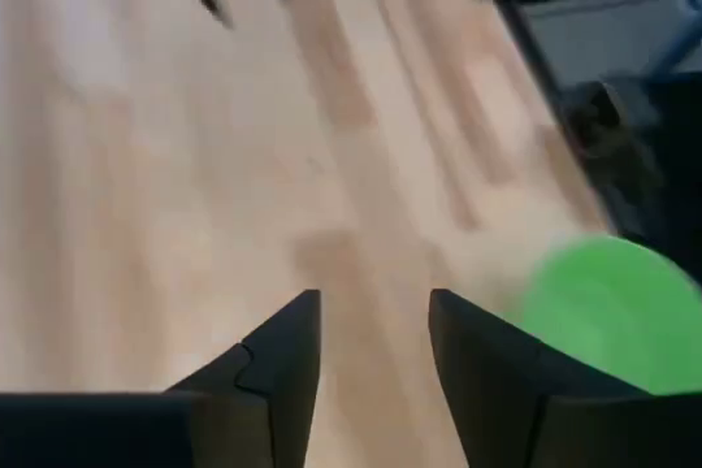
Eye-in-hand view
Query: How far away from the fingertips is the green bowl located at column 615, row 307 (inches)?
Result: 8.9 inches
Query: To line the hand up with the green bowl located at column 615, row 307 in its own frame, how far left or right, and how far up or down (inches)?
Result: 6.4 inches right; 3.0 inches down
